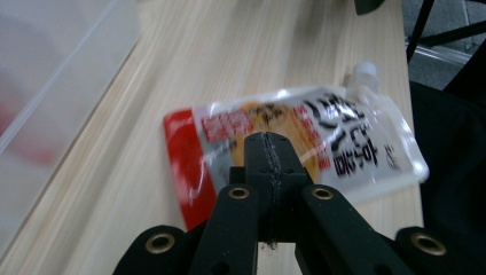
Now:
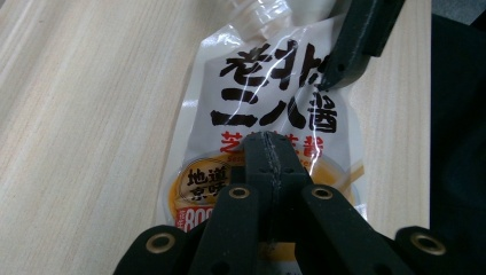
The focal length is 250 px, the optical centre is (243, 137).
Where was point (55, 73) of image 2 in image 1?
[154, 116]
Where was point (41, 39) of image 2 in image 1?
[145, 93]
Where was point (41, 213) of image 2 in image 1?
[147, 211]
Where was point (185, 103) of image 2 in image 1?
hidden
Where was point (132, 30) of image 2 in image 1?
[204, 88]
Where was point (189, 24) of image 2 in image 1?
[243, 85]
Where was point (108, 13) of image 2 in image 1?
[188, 77]
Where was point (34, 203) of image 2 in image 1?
[142, 204]
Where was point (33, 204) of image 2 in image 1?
[141, 205]
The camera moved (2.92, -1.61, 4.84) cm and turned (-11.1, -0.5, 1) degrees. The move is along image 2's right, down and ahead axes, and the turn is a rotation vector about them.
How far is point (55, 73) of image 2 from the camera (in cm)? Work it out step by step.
Match in image 1: (154, 116)
Lens distortion: small
With the camera's turn undone = (154, 116) rotated by (11.1, 0.5, -1) degrees = (153, 68)
Shift in x = 153 - 55 = 98 px
Pixels from centre = 153 - 243 = -90 px
Depth = (focal length * move right - pixels from centre * move ahead) / shift = (250 * 2.92 - (-90) * 4.84) / 98 = (730 - (-435.6)) / 98 = 1165.6 / 98 = 11.9 cm
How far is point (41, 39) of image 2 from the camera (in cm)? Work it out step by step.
Match in image 1: (145, 93)
Lens distortion: small
With the camera's turn undone = (145, 93) rotated by (11.1, 0.5, -1) degrees = (141, 43)
Shift in x = 141 - 41 = 100 px
Pixels from centre = 141 - 243 = -102 px
Depth = (focal length * move right - pixels from centre * move ahead) / shift = (250 * 2.92 - (-102) * 4.84) / 100 = (730 - (-493.68)) / 100 = 1223.68 / 100 = 12.2 cm
